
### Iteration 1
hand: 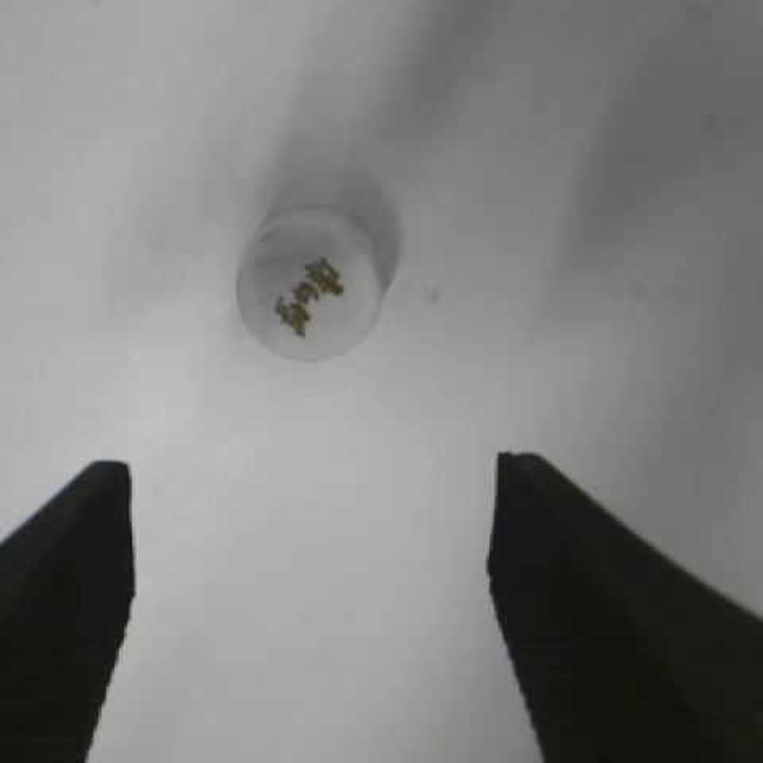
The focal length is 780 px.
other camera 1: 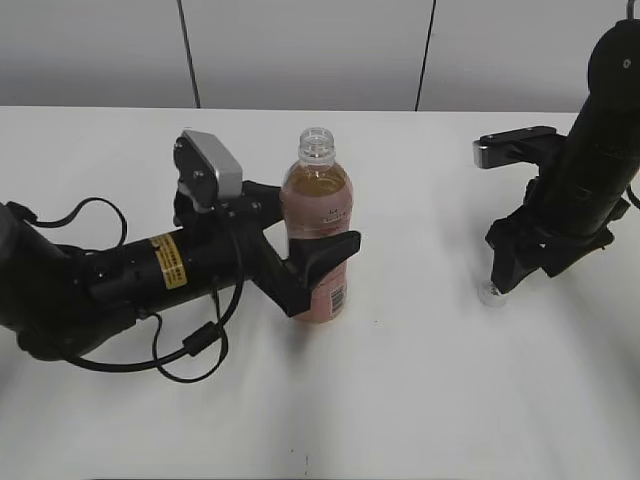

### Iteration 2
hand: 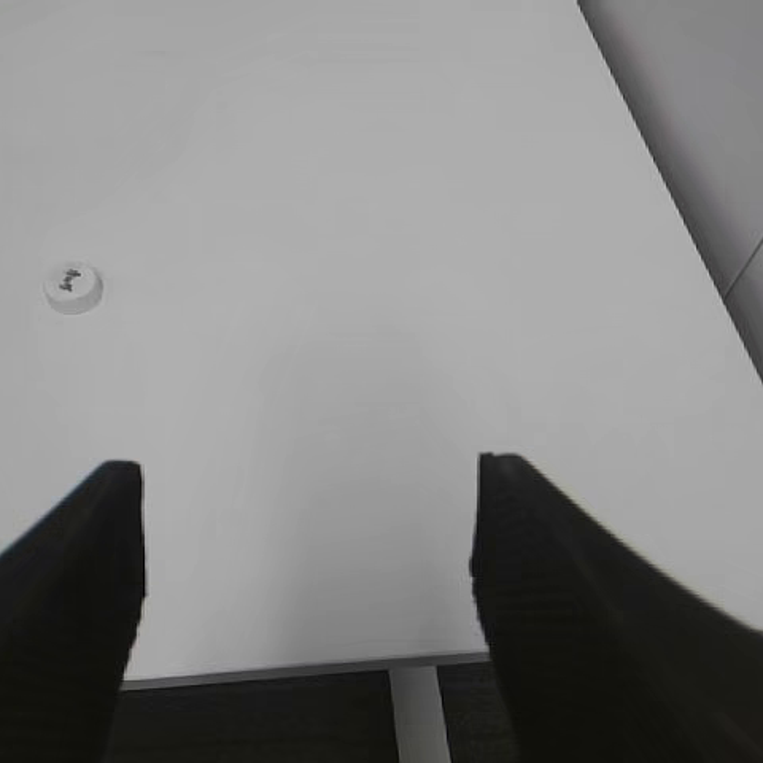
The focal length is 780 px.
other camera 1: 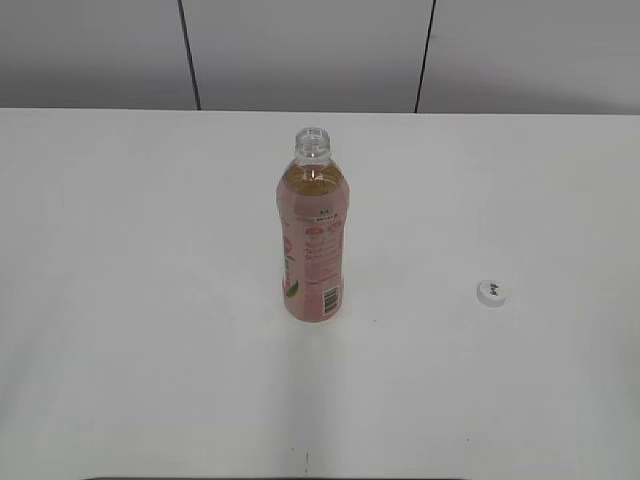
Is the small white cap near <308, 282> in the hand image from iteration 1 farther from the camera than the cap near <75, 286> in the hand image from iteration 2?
no
